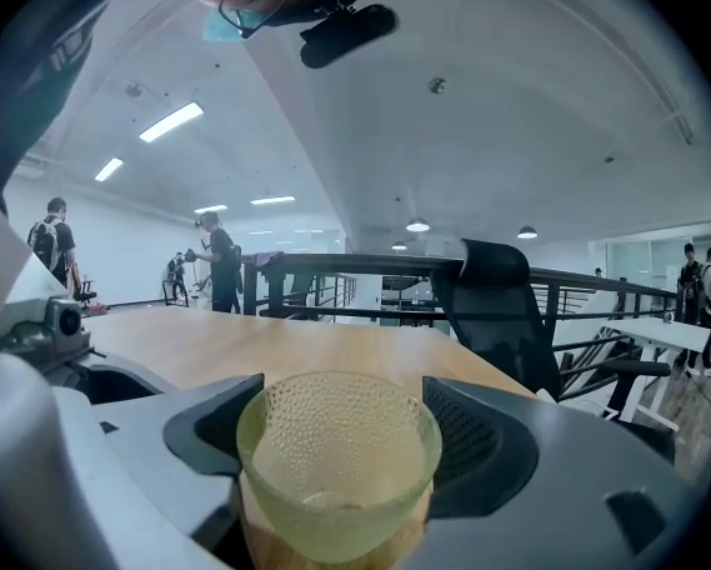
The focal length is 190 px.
[request] Distance from the surface at 345,336 to the surface at 407,378? [meters] Tell me briefly.
[reply] They're about 0.26 metres apart.
[request] Out of the surface at 345,336 and the surface at 419,118, which is closer in? Tell me briefly.
[reply] Looks like the surface at 345,336.
[request] is the surface at 248,146 more distant from the lens than the surface at 462,328
True or false?
[reply] true
